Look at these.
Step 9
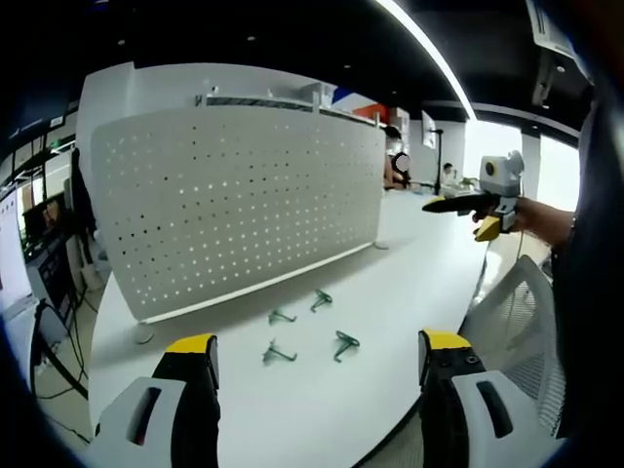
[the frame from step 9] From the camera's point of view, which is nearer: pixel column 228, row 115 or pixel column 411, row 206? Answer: pixel column 228, row 115
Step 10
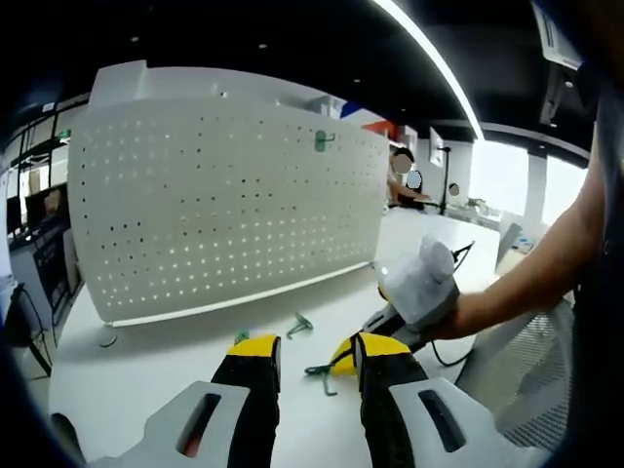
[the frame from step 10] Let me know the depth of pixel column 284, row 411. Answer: 6.9 in
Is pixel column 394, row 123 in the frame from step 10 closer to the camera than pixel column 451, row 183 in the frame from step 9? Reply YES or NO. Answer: NO
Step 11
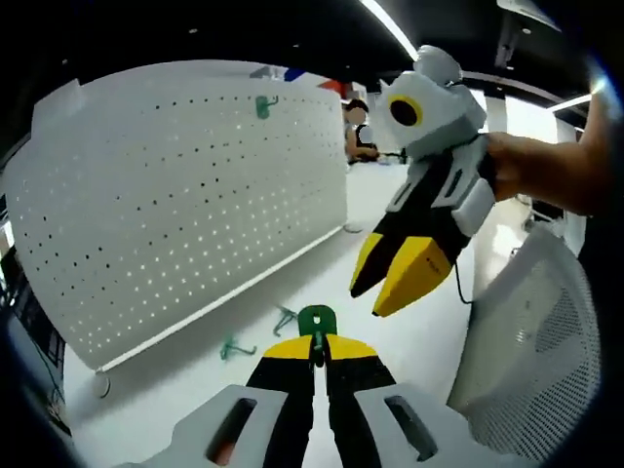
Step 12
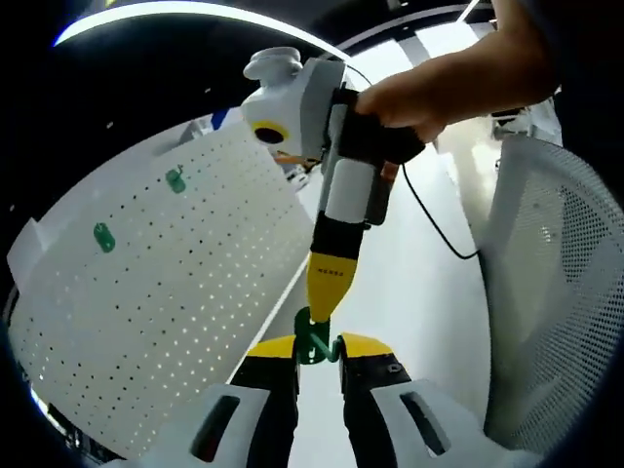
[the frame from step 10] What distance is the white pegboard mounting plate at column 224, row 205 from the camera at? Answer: 12.3 in
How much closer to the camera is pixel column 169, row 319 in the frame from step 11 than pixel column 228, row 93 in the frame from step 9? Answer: 73.8 in
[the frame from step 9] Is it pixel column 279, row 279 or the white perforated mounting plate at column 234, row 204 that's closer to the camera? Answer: the white perforated mounting plate at column 234, row 204
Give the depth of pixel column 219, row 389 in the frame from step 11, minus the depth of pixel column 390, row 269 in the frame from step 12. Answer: -5.6 in
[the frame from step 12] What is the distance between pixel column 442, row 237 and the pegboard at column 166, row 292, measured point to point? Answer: 17.5 in
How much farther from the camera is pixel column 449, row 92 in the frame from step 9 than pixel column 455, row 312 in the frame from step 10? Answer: 105.6 in
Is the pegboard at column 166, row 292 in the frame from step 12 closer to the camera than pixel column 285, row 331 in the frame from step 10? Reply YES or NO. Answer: YES
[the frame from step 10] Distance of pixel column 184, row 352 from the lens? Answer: 9.1 in
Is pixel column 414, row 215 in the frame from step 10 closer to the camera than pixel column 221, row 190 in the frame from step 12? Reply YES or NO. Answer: NO
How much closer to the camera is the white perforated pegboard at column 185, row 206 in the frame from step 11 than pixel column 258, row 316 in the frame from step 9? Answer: 4.1 in
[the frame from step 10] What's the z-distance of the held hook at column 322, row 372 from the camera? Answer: 9.4 in
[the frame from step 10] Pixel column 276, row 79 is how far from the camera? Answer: 94.5 in
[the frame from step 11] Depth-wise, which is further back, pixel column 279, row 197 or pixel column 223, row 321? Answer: pixel column 279, row 197
